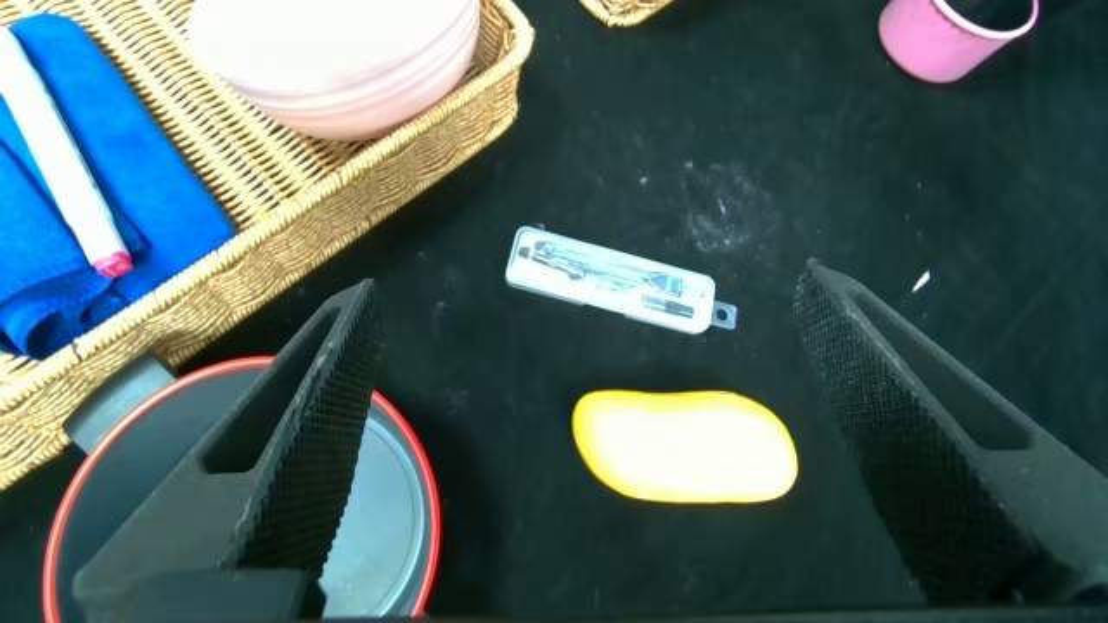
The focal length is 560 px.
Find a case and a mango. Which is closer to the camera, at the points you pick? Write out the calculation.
Case: pixel (610, 282), depth ≈ 33.4 cm
Mango: pixel (686, 447), depth ≈ 27.8 cm
Compare the depths: 27.8 < 33.4
Answer: mango
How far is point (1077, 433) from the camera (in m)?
0.364
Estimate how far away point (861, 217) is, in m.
0.388
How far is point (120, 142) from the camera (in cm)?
28.5
